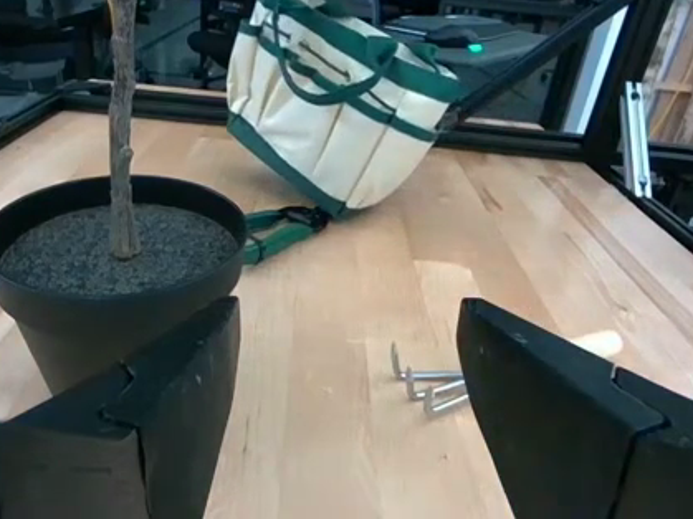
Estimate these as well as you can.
Question: The black pot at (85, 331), the bag at (343, 95): which is nearer to the fingertips?
Answer: The black pot

